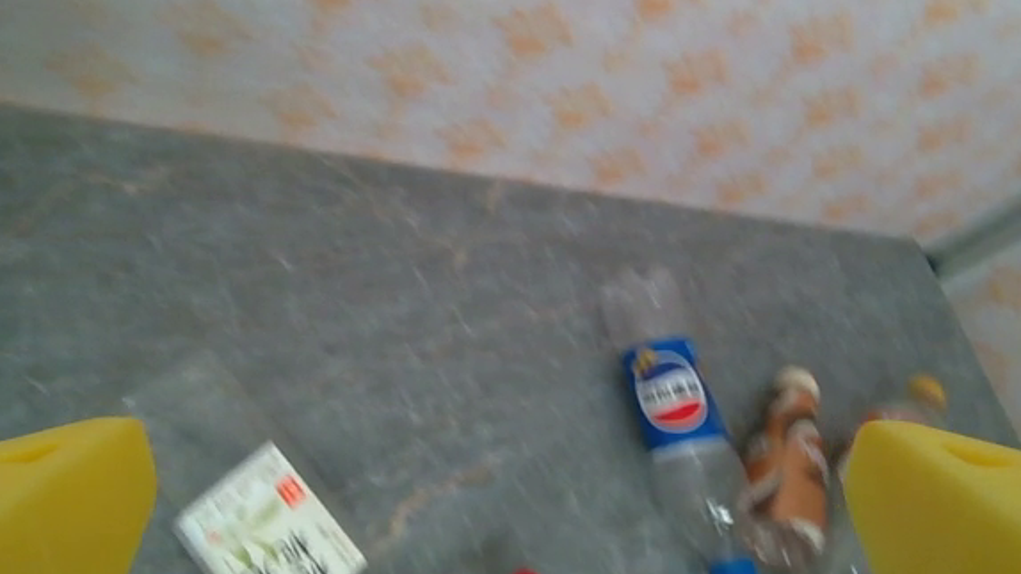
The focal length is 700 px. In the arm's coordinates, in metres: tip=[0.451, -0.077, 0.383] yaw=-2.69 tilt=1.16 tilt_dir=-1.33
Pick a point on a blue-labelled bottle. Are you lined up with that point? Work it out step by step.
Blue-labelled bottle: at (698, 468)
Where the gripper would land if lowered vertically: below the picture
Gap right in the picture ≈ 0.291 m
Gap up in the picture ≈ 0.116 m
Picture right, in the arm's axes = (cos(yaw), sin(yaw)) = (cos(-2.69), sin(-2.69)) = (-0.900, -0.436)
Picture up, in the arm's axes = (-sin(yaw), cos(yaw)) = (0.436, -0.900)
Move = gap right * picture right + gap up * picture up = 0.291 * (-0.900, -0.436) + 0.116 * (0.436, -0.900) = (-0.211, -0.231) m
Goal = tip + move = (0.451, -0.077) + (-0.211, -0.231) = (0.240, -0.308) m
Length of the move = sqrt((-0.211)^2 + (-0.231)^2) = 0.313 m
Lined up (within 0.02 m)? 0.313 >= 0.02, so no
